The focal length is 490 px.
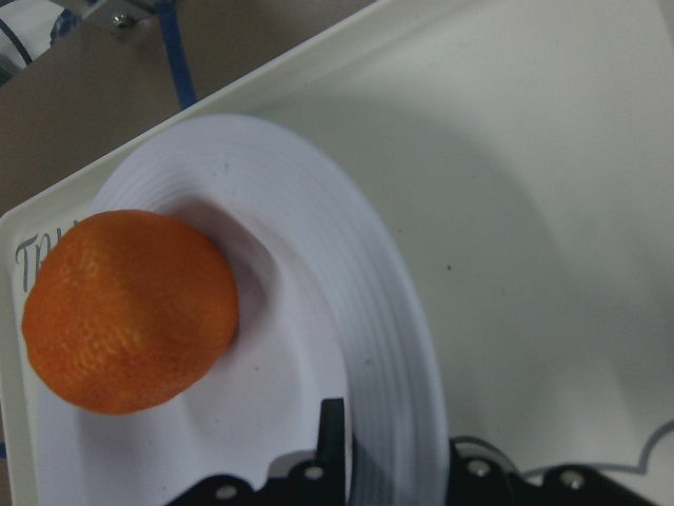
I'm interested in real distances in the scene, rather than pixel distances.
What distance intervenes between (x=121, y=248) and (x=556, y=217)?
0.15 m

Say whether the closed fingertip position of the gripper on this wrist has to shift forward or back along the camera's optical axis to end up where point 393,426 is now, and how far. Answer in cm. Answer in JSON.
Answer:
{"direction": "back", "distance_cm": 3.1}

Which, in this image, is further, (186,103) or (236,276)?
(186,103)

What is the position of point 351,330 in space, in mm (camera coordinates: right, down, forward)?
(3, 22, 137)

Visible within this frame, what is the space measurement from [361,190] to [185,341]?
0.09 meters

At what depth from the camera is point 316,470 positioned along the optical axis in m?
0.11

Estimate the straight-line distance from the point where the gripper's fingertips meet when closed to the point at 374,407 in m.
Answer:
0.03

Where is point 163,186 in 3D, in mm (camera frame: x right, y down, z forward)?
(-69, -26, 192)

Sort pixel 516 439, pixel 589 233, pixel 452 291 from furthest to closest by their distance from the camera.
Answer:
1. pixel 452 291
2. pixel 589 233
3. pixel 516 439

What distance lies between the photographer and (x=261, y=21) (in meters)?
0.22

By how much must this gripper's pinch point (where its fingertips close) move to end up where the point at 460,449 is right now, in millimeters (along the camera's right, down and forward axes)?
(31, 12, 13)

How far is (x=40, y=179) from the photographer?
0.31 meters

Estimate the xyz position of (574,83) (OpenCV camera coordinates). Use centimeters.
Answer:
(7.7, -5.5, 16.0)

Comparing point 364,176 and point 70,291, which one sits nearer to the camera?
point 70,291

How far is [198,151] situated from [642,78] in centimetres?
14.9

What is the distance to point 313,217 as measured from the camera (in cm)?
14.8

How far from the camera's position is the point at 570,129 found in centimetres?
16.0

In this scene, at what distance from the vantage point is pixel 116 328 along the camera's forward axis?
161 millimetres

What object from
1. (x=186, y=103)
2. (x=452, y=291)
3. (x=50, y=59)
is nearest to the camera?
(x=452, y=291)

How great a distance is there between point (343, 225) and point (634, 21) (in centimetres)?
11.2

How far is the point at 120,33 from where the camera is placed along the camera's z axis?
27.2cm

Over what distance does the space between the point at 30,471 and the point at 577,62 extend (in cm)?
35.6

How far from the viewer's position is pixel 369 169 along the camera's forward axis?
0.19m

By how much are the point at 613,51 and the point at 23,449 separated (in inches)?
14.30

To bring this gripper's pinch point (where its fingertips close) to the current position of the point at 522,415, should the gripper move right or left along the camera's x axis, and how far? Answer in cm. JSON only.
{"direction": "right", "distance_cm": 4.9}

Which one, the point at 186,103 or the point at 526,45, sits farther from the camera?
the point at 186,103

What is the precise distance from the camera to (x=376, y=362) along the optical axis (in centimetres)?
13.3
